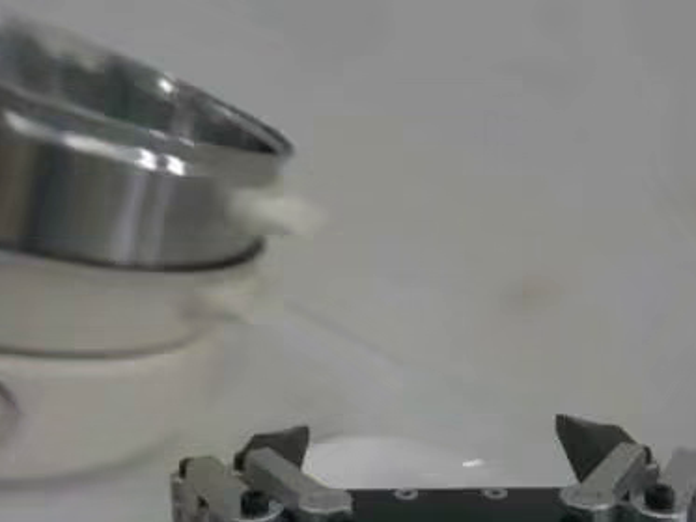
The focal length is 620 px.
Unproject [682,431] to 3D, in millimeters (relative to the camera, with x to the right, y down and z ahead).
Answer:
(346, 177, 597)

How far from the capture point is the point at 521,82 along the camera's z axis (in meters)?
0.511

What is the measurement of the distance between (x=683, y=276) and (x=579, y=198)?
0.137 m

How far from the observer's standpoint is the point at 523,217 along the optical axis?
0.539 metres

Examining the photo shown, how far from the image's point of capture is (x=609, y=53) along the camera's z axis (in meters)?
0.507

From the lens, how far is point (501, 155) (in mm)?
526

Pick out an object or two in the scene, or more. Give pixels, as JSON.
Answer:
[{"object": "steel pot wall", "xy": [30, 151]}]

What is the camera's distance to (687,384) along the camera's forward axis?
1.945 ft

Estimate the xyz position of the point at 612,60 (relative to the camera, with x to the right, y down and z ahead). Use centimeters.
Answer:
(22.5, -17.0, 50.9)

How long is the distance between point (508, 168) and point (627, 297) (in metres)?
0.174

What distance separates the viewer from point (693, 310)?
0.569 m

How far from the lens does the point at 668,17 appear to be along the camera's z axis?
0.502 m

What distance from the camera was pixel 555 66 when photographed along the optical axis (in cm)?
50.9
